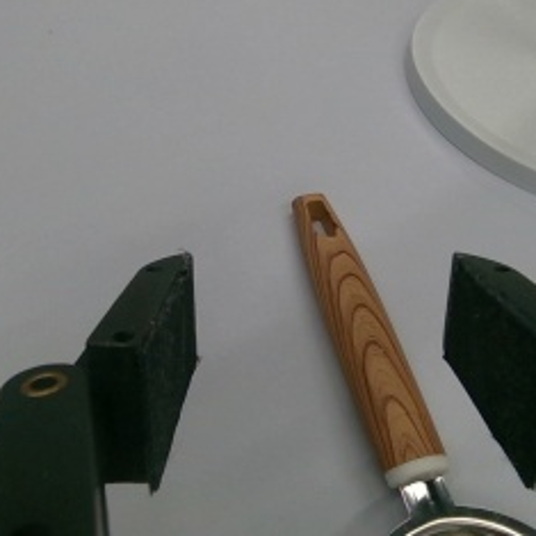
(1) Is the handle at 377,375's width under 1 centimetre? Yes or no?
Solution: No.
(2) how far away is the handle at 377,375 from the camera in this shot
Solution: Roughly 6.2 inches.
